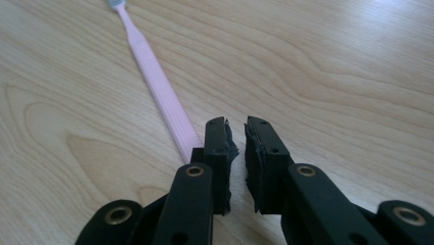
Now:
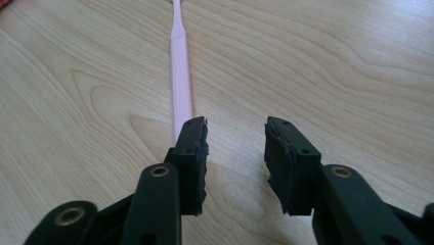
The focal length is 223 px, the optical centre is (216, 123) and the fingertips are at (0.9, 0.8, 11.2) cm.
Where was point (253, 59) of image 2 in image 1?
[205, 69]
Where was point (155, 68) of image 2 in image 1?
[100, 81]
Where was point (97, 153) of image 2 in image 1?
[26, 182]
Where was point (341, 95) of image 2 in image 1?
[296, 106]
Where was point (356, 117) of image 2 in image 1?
[311, 130]
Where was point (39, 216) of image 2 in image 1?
out of view
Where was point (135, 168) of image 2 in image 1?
[69, 198]
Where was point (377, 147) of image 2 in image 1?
[332, 161]
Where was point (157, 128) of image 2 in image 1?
[97, 149]
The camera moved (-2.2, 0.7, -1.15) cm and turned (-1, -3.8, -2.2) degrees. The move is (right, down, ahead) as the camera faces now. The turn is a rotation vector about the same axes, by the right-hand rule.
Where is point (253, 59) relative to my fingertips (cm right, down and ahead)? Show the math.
In image 1: (205, 69)
Lens distortion: small
With the camera's turn undone = (205, 69) rotated by (1, 3.8, 2.2) degrees = (222, 65)
Disparity in x = 222 − 253 = -31 px
Pixels from centre = 222 − 216 = 6 px
Depth = (focal length × move right − pixels from centre × move ahead) ÷ disparity = (223 × (-2.2) − 6 × (-1.15)) ÷ (-31) = (-490.6 − (-6.9)) ÷ (-31) = -483.7 ÷ (-31) = 15.6 cm
Right of the camera = (x − centre x) × depth ÷ focal length = (253 − 216) × 15.6 ÷ 223 = 2.6 cm
Down from the camera = (y − centre y) × depth ÷ focal length = (59 − 123) × 15.6 ÷ 223 = -4.5 cm
From the fingertips = (right, down, depth) − fingertips = (2.6, -4.5, 15.6) − (0.9, 0.8, 11.2) = (1.7, -5.3, 4.4) cm
Would the fingertips close on that exact spot? no
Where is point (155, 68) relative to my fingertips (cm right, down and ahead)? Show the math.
In image 1: (100, 81)
Lens distortion: small
With the camera's turn undone = (100, 81) rotated by (1, 3.8, 2.2) degrees = (120, 74)
Disparity in x = 120 − 155 = -35 px
Pixels from centre = 120 − 216 = -96 px
Depth = (focal length × move right − pixels from centre × move ahead) ÷ disparity = (223 × (-2.2) − (-96) × (-1.15)) ÷ (-35) = (-490.6 − 110.4) ÷ (-35) = -601 ÷ (-35) = 17.2 cm
Right of the camera = (x − centre x) × depth ÷ focal length = (155 − 216) × 17.2 ÷ 223 = -4.7 cm
Down from the camera = (y − centre y) × depth ÷ focal length = (68 − 123) × 17.2 ÷ 223 = -4.2 cm
From the fingertips = (right, down, depth) − fingertips = (-4.7, -4.2, 17.2) − (0.9, 0.8, 11.2) = (-5.6, -5.0, 6.0) cm
Would the fingertips close on that exact spot? no
